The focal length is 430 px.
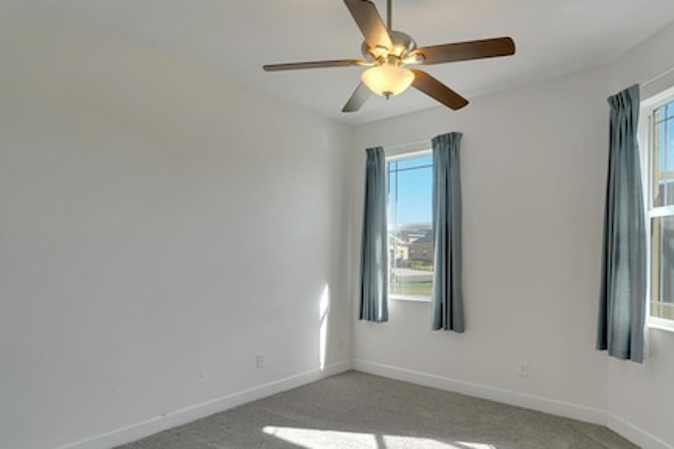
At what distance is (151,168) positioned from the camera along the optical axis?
10.9 feet

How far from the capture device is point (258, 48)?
10.6 ft

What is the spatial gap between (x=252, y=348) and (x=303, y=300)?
710 millimetres

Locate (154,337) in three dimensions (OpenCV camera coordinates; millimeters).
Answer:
(-1307, 840, 3245)

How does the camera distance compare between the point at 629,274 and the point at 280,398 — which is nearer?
the point at 629,274

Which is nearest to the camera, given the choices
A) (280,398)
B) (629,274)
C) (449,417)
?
(629,274)

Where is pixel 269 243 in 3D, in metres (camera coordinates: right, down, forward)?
(-0.60, 0.19, 4.06)

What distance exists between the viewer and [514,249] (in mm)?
3560

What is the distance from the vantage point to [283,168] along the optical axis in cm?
422

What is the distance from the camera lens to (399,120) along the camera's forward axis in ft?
15.0

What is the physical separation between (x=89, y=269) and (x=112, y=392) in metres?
0.84

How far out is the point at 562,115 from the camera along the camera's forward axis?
11.0 feet

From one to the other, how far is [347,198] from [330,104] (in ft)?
3.42

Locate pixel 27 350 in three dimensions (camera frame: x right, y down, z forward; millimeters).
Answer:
(-1788, 750, 2692)

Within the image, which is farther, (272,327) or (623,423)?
(272,327)

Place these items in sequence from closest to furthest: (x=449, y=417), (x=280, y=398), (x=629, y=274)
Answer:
(x=629, y=274), (x=449, y=417), (x=280, y=398)

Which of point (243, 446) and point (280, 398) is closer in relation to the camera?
point (243, 446)

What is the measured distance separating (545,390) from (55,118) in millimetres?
4002

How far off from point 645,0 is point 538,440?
2859mm

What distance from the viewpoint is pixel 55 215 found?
9.40 ft

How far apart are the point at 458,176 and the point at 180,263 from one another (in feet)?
8.20

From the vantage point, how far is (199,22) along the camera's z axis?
2953mm

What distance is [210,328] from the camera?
357cm
